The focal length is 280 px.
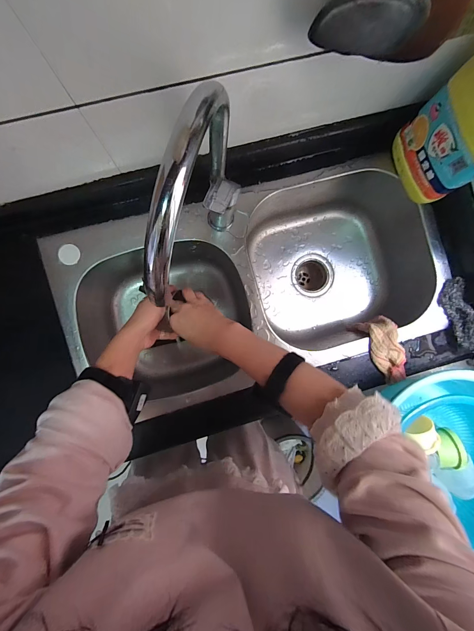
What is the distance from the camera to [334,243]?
745mm

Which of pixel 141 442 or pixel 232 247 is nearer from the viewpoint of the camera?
pixel 232 247

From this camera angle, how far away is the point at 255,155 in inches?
20.06

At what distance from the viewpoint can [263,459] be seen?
0.54 m

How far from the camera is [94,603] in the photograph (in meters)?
0.18

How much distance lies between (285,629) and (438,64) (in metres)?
0.72

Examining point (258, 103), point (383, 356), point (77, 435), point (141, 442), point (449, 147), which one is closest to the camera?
point (77, 435)

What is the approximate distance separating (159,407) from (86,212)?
40.1 centimetres

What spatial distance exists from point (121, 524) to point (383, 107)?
76.9cm

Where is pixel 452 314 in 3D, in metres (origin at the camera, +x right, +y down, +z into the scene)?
(0.421, -0.003, 0.555)

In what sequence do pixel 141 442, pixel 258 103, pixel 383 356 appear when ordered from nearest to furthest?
pixel 383 356 < pixel 258 103 < pixel 141 442

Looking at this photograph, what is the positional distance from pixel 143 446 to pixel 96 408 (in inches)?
17.27

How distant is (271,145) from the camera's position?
1.643 ft

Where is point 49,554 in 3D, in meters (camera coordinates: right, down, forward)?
(-0.145, 0.185, 0.219)

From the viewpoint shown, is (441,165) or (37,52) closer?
(37,52)

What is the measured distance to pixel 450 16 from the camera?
0.26 meters

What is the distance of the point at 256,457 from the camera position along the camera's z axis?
0.54 meters

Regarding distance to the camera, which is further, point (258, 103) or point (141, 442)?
point (141, 442)

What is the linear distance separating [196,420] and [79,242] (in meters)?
0.50

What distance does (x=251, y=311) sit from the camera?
0.55 meters

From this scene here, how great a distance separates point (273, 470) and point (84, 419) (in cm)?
36.0

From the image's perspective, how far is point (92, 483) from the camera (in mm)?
286

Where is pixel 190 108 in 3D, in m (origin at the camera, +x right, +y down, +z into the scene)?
(-0.037, -0.165, 0.225)
